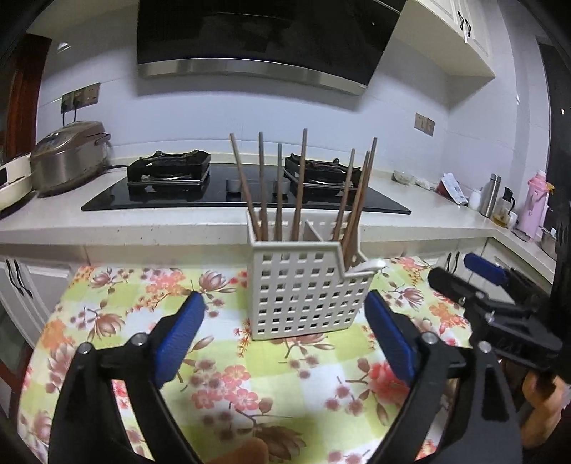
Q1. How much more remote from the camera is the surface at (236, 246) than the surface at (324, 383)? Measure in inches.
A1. Approximately 6.4 inches.

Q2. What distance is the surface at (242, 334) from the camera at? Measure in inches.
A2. Approximately 10.5 inches.

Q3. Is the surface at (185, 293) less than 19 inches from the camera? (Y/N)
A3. Y.

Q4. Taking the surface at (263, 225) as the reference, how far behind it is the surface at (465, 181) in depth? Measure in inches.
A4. Approximately 26.9 inches.

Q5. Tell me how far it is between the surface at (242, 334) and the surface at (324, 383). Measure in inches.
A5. Approximately 4.9 inches.

